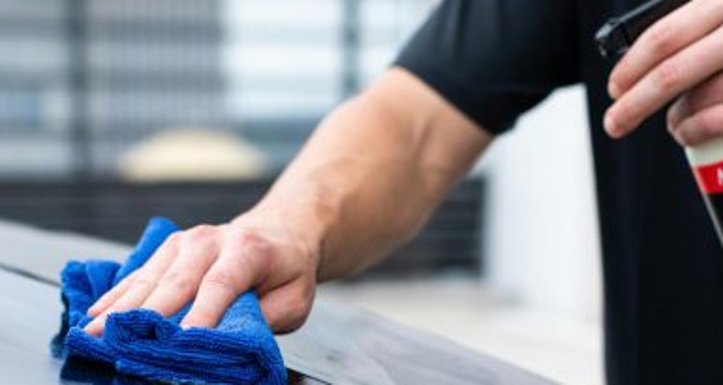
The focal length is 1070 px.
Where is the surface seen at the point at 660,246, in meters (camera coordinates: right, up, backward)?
(0.38, -0.07, -1.34)

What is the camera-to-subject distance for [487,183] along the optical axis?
260 inches

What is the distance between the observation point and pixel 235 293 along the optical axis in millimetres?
877

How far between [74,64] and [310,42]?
1.37 meters

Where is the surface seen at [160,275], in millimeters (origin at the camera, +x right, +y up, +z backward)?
(-166, -68, -894)

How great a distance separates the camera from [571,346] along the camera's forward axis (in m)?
4.98

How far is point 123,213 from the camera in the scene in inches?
250

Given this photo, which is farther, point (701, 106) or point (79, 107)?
point (79, 107)

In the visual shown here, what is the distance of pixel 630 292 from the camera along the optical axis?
1.38 m

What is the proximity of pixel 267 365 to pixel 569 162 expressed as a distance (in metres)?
4.97

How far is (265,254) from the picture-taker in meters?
0.95

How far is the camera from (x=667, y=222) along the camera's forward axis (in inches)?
52.6

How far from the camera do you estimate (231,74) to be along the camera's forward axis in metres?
6.42

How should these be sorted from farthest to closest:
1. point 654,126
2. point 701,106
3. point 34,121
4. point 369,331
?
point 34,121
point 654,126
point 369,331
point 701,106

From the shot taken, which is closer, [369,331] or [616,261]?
[369,331]

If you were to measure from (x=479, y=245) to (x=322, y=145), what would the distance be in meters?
5.38

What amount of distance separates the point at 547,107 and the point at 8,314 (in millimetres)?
5021

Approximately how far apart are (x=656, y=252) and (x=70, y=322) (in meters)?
0.78

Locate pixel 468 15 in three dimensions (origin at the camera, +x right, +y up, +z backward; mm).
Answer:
(148, 245, -1481)

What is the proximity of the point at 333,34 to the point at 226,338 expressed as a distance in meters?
5.79

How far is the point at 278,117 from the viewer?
6429 millimetres

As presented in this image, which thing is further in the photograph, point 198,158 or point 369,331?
point 198,158

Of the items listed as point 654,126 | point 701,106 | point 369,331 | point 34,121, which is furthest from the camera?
point 34,121
